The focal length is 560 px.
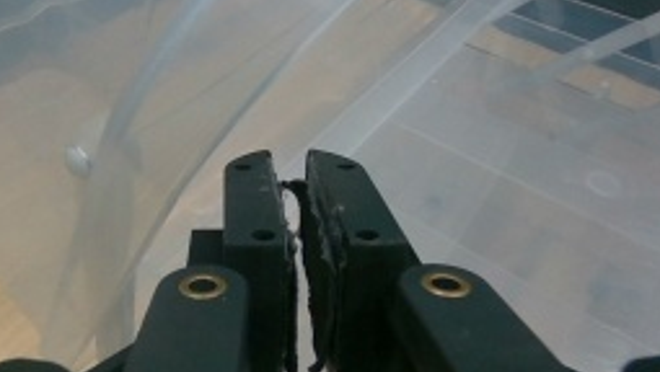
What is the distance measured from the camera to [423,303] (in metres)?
0.072

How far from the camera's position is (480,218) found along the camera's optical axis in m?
0.361

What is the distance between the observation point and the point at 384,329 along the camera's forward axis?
0.084 metres

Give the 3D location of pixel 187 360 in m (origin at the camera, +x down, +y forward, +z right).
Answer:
(0.019, 0.059, -0.015)

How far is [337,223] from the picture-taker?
3.45 inches

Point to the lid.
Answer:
(22, 52)

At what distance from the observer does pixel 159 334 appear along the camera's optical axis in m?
0.062

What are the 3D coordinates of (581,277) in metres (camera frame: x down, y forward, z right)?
(0.053, 0.341, 0.141)

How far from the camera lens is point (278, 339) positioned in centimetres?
8.3

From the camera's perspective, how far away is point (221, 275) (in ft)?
0.244

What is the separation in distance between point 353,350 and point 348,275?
1.2 cm

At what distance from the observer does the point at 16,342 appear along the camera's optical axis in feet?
0.974
